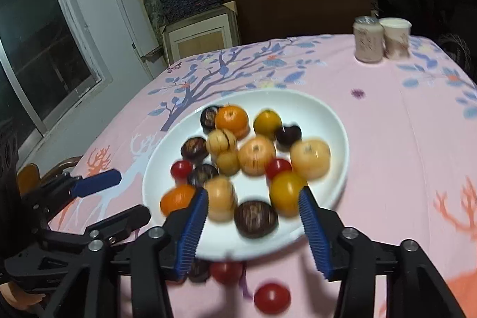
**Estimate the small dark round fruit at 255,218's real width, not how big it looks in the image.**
about 1.5 inches

